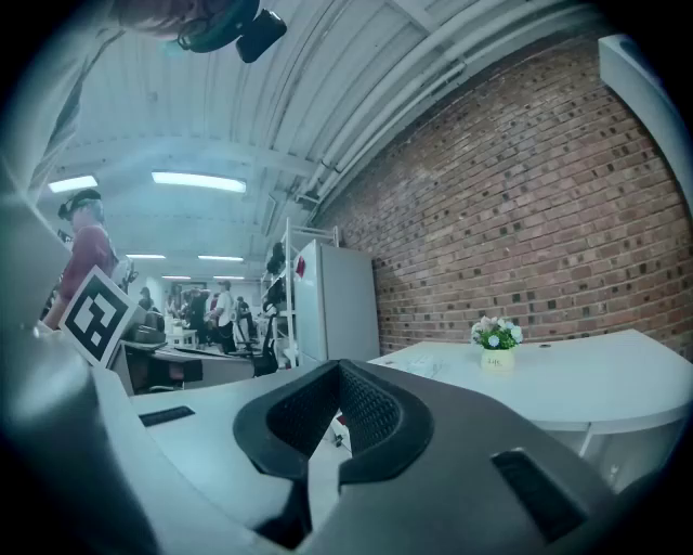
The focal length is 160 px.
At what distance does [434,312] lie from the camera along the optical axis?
0.98 meters

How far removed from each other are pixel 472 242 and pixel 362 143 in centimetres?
127.7

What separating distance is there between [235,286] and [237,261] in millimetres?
719

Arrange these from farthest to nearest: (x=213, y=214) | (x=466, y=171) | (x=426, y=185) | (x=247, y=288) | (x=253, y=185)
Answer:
(x=247, y=288), (x=213, y=214), (x=253, y=185), (x=426, y=185), (x=466, y=171)

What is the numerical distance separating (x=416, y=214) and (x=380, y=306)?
80.1cm

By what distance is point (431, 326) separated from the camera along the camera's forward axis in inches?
39.00

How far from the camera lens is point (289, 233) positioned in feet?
5.10

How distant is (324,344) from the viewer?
1.03m

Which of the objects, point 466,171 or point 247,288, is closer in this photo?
point 466,171

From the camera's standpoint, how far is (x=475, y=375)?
425 mm

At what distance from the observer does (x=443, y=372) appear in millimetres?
524

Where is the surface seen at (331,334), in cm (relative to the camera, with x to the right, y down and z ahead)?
(-9.1, 38.1, 107.0)

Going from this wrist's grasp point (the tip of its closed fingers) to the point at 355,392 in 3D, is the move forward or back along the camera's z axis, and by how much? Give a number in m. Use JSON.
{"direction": "back", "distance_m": 0.020}

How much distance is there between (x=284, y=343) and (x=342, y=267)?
132.4cm

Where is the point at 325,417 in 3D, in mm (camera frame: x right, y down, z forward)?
(-13, 88, 84)

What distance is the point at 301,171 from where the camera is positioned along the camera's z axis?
172.8 cm

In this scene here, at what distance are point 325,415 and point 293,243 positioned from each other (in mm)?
1665

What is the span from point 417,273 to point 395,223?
0.46 meters

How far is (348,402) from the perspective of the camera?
91 millimetres

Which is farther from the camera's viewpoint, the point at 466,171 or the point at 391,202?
the point at 391,202

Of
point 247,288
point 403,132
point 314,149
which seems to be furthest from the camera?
point 247,288

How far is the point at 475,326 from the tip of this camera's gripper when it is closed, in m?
0.64

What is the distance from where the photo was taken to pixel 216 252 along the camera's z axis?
3718 millimetres

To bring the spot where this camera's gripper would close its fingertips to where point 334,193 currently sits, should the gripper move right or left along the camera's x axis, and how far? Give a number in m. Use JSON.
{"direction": "left", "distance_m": 0.146}

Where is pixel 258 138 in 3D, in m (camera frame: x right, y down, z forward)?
(-0.970, -1.561, 1.359)

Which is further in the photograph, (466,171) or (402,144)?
(402,144)

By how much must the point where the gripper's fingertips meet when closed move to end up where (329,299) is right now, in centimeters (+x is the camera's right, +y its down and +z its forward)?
(-10.0, 9.5, 100.4)
